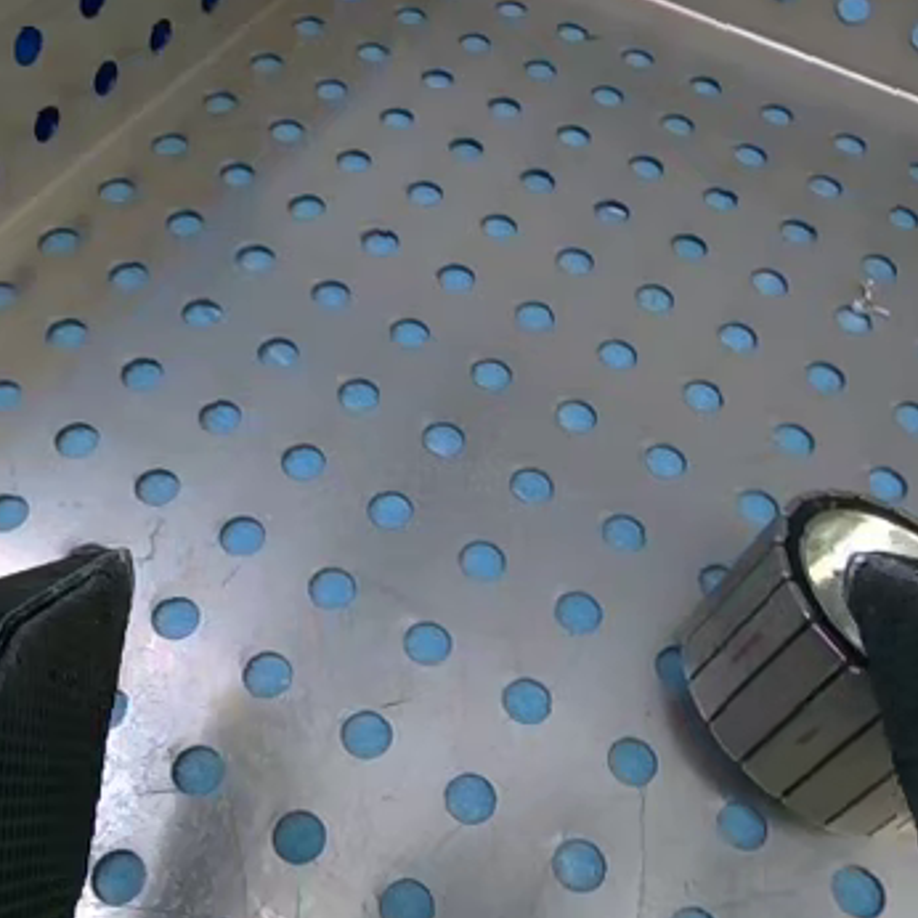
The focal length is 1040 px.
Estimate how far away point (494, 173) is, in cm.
18.8
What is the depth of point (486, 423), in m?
0.157
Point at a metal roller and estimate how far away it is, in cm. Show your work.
Position in the image: (773, 654)
Edges: (779, 796), (848, 493)
Size in pixels = √((848 − 779)² + (796 − 493)²) = 311 px
Real size ≈ 3.7 cm
Distance from the camera = focal length × real size ÷ size in pixels = 1040 × 3.7 ÷ 311 = 12.4 cm
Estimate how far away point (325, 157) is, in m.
0.187
